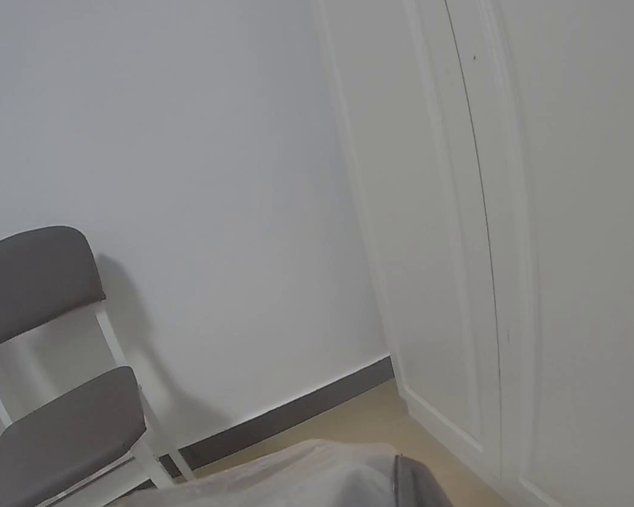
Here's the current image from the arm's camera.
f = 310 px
point (296,357) depth value:
93.1 cm
measured distance point (202,411) to point (381,416):
55.1 cm
point (164,477) z distance from camera:
40.7 cm
depth to point (336,345):
96.9 cm
depth of point (273,112):
84.9 cm
point (164,477) to point (304,214) straight line:
70.9 cm
